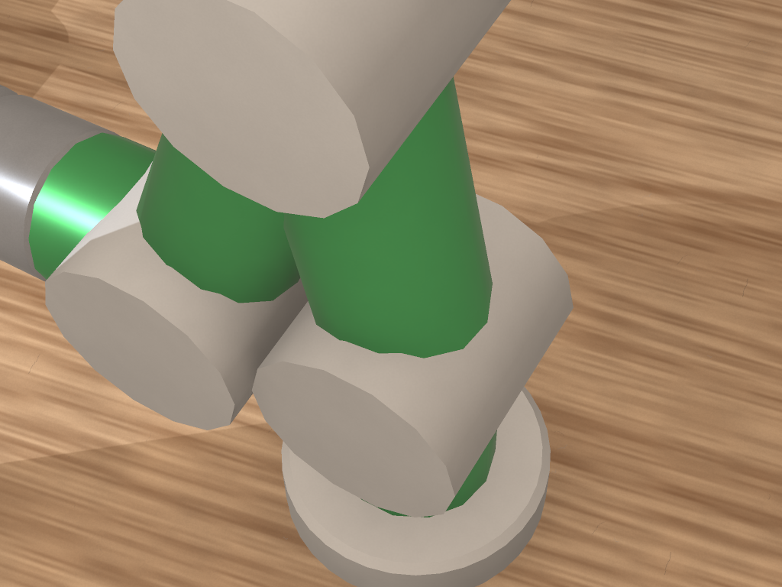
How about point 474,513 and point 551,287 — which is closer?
point 551,287

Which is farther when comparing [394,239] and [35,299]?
[35,299]

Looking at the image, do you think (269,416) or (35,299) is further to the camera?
(35,299)

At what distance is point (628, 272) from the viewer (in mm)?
818

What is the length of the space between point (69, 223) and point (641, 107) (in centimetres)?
36.9

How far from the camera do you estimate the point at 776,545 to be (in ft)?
2.39

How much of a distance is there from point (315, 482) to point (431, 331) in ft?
0.50

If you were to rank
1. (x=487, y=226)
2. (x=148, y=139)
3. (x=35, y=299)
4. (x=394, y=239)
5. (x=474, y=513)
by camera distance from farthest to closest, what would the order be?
(x=148, y=139) > (x=35, y=299) > (x=474, y=513) > (x=487, y=226) > (x=394, y=239)

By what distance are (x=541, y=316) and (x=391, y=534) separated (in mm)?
132

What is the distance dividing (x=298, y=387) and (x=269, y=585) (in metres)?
0.15

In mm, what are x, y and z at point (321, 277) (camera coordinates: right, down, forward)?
(-25, -6, 569)

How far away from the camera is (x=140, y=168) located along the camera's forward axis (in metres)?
0.66

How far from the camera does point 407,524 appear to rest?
0.70 m

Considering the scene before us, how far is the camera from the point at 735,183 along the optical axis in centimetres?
85.2

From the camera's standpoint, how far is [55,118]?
690mm

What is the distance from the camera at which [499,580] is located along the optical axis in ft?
2.36

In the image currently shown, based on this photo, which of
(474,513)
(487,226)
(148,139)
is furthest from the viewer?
(148,139)

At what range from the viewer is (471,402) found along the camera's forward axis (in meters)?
0.61

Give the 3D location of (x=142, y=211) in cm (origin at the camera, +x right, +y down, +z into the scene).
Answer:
(-9.9, -3.3, 61.8)

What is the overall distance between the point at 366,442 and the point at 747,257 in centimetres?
29.7

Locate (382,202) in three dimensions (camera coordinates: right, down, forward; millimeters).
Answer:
(-3, -31, 530)

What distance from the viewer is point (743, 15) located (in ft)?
3.03

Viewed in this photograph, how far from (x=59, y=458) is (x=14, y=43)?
0.29 meters
